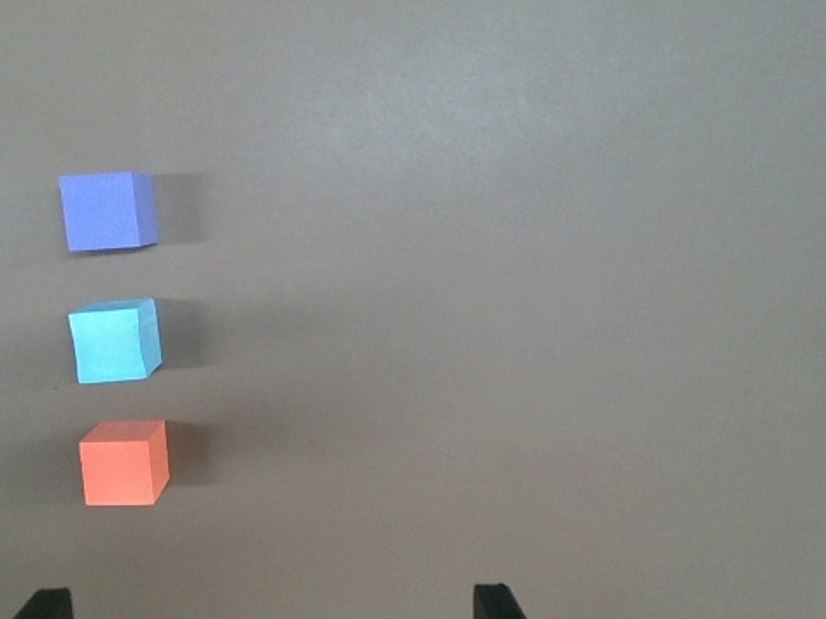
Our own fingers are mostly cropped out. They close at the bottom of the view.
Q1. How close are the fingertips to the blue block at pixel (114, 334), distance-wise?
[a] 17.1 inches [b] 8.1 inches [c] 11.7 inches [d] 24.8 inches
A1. a

